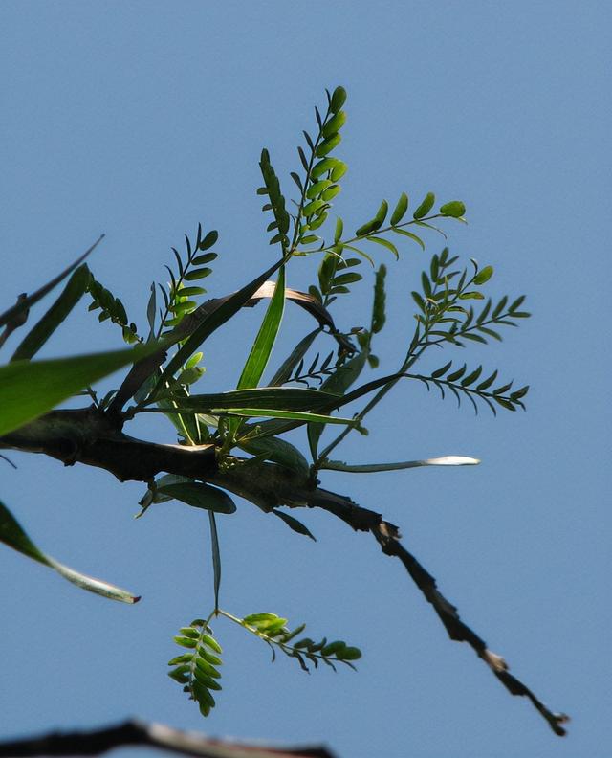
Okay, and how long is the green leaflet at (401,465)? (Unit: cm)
About 7.5 centimetres.

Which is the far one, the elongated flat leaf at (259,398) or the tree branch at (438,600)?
The elongated flat leaf is farther.

